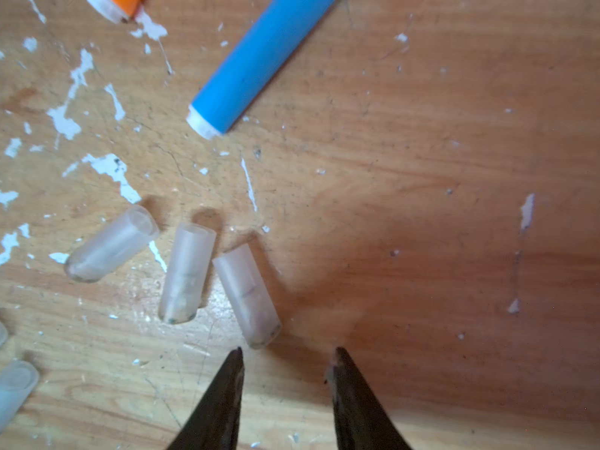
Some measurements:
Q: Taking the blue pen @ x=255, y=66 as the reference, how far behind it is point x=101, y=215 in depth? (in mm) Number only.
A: 25
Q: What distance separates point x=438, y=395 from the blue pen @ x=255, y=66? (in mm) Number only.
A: 137
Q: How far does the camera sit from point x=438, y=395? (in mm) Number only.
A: 106
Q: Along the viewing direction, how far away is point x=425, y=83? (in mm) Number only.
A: 93
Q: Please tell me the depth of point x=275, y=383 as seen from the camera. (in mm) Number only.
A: 112
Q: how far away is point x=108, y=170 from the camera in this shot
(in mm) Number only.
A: 107
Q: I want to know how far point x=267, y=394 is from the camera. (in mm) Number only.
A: 113
